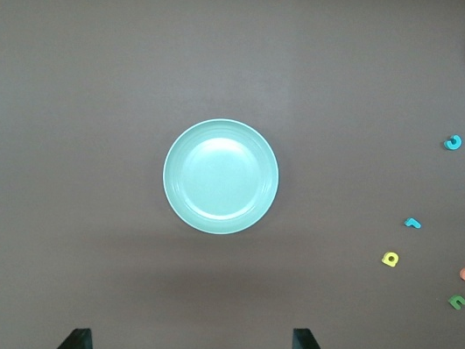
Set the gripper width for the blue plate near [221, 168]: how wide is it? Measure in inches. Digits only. 7.8
